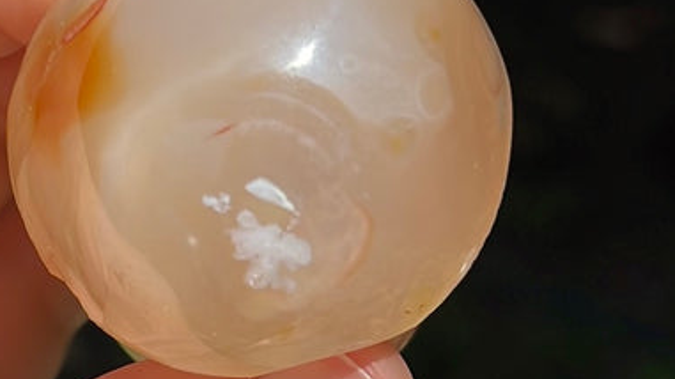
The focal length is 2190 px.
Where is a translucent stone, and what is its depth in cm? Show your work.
Pixel: (261, 131)
Edges: (27, 220), (495, 46)
Size in the image = √((495 - 27)² + (220 - 46)²) = 499 px
True size ≈ 4.5 cm
Depth = focal length · true size / size in the image = 2190 · 4.5 / 499 = 19.7 cm
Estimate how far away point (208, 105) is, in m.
0.194
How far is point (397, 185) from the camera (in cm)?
19.6
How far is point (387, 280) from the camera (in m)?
0.198
